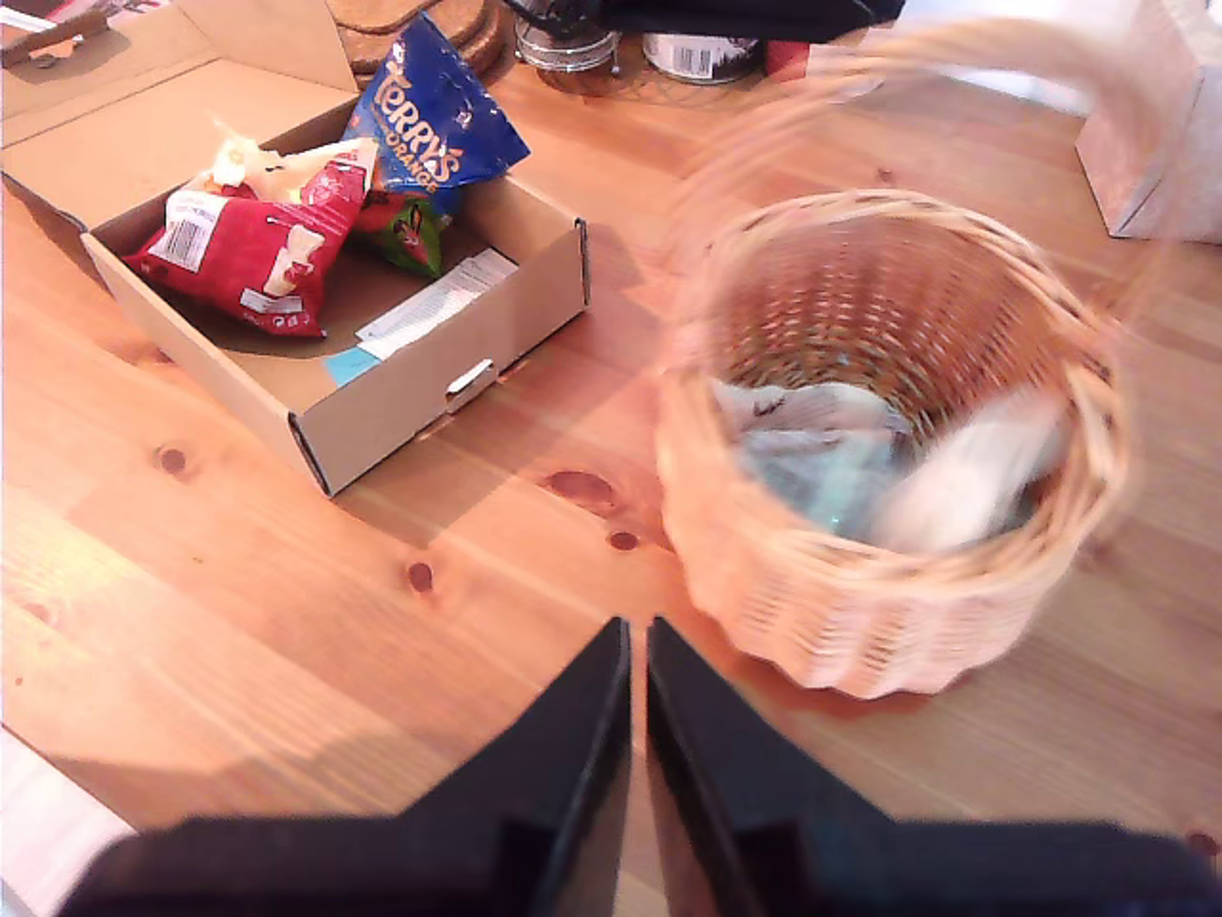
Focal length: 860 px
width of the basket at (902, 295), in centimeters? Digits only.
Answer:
17.1
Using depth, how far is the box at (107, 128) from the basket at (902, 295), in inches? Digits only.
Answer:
23.2
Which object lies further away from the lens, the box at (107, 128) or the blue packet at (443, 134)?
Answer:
box
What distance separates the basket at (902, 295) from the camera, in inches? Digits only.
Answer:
17.2
